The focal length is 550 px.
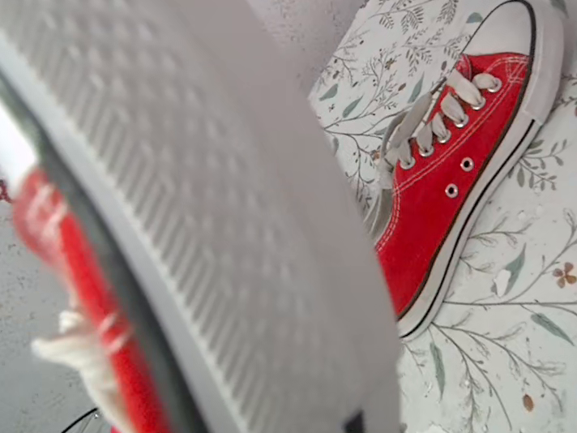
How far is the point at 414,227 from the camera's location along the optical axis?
1.150 ft

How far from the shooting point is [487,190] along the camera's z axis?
1.224ft

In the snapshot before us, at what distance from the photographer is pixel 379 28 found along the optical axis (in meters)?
0.60

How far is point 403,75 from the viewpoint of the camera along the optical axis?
524mm

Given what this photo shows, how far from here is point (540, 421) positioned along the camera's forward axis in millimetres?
294

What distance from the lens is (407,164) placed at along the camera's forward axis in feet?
1.17

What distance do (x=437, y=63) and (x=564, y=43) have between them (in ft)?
0.48

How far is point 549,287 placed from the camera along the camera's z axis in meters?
0.32

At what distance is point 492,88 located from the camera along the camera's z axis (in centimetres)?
35.1

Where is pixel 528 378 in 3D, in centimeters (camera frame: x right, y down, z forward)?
(13.4, 8.2, 30.8)

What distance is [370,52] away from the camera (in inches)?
23.19

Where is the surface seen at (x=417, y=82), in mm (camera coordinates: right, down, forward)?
(124, -121, 501)

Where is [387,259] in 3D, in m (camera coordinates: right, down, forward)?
(0.065, 0.023, 0.352)
